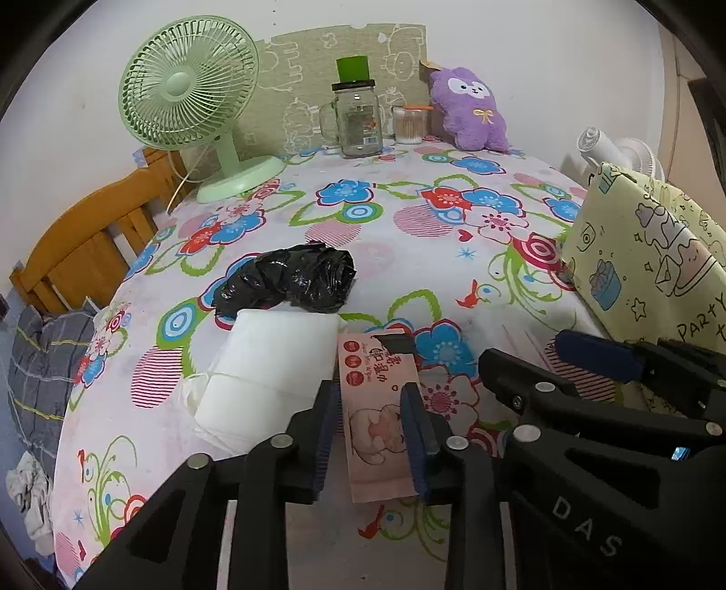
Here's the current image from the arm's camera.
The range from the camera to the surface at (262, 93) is 39.3 centimetres.
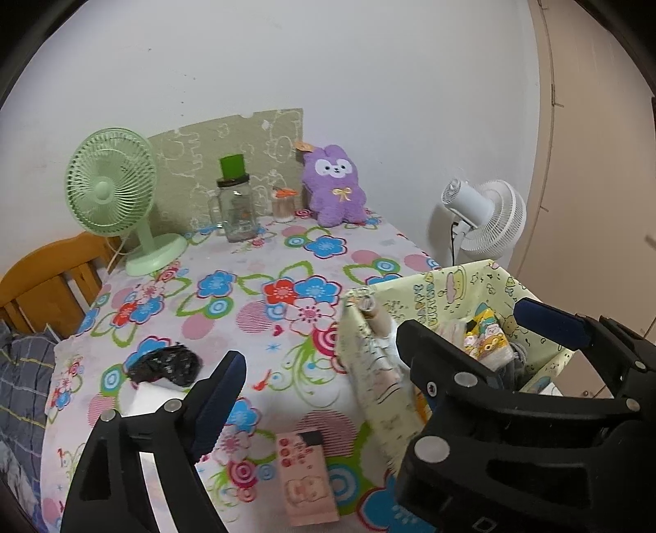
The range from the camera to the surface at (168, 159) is 47.1 centimetres.
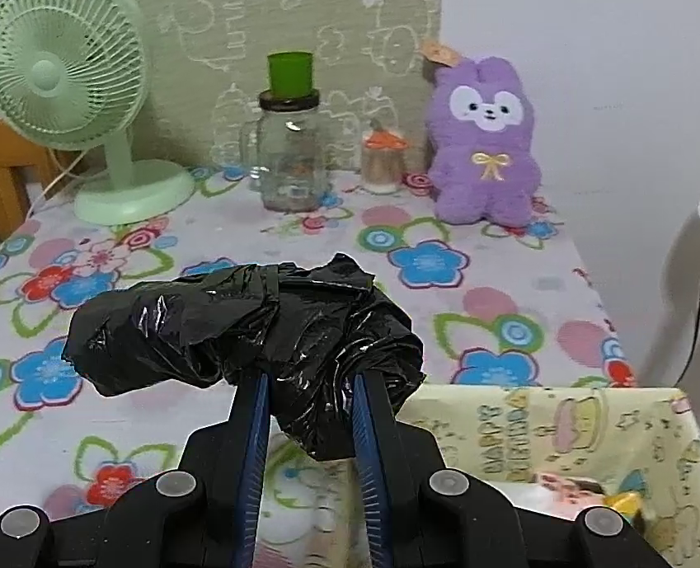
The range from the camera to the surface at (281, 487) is 30.5 centimetres.
